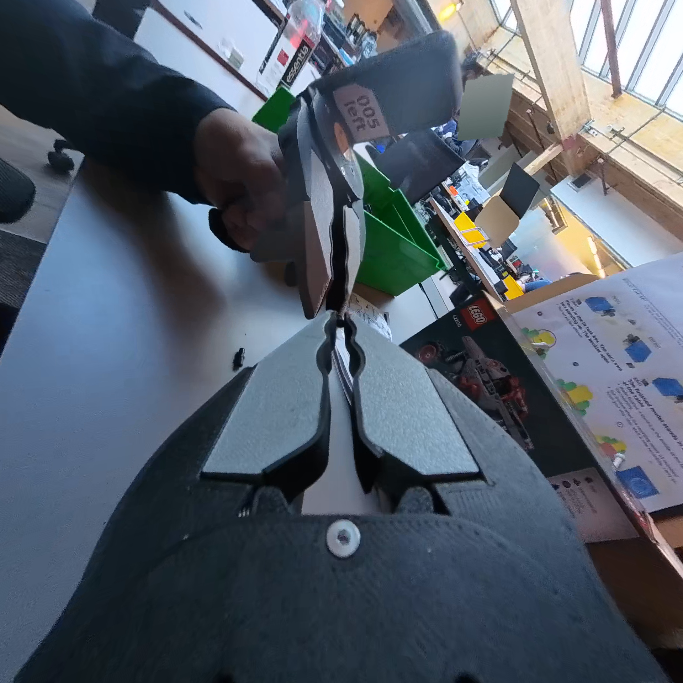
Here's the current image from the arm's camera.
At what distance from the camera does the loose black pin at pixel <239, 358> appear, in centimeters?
22.7 cm.
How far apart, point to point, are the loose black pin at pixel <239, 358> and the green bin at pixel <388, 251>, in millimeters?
268 mm.
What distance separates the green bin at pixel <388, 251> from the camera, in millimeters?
402 mm.
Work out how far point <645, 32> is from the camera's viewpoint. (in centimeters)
438.2 cm.
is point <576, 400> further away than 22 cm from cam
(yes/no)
Yes.
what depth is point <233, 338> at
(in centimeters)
23.9 cm.
